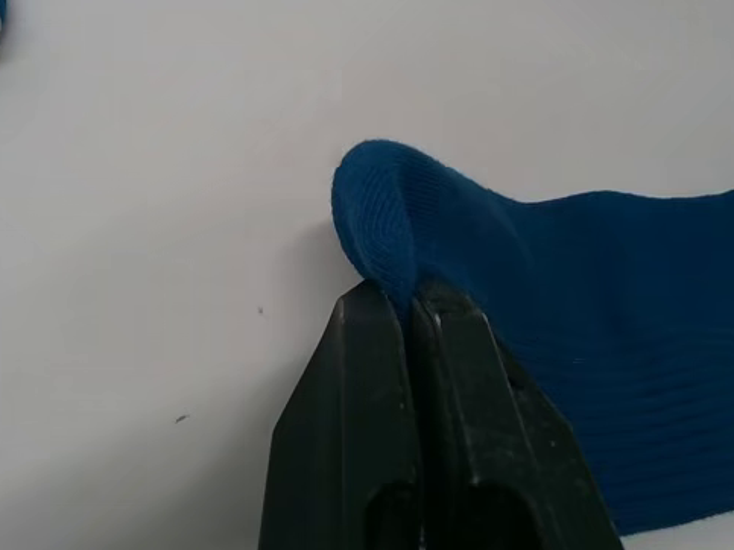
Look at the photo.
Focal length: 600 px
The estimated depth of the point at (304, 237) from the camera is 0.139 m.
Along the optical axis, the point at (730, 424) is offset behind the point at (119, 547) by 0.022 m.
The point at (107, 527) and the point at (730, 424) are 0.115 m apart.
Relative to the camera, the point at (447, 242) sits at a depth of 0.111 m.
